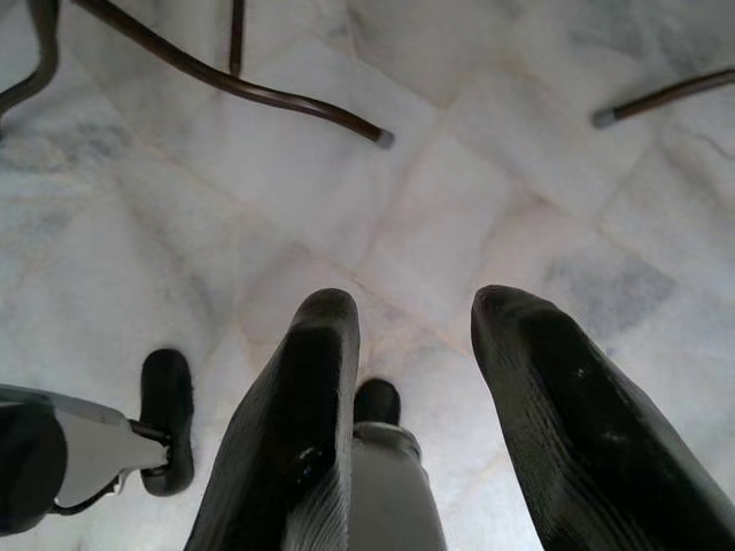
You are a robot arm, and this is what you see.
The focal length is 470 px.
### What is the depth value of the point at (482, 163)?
Along the camera's viewing axis, the point at (482, 163) is 692 millimeters out.

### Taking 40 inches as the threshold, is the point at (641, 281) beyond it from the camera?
No.

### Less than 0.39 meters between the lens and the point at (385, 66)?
No.

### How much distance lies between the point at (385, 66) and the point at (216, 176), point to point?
The distance from the point at (385, 66) to the point at (216, 176) is 317 millimeters.

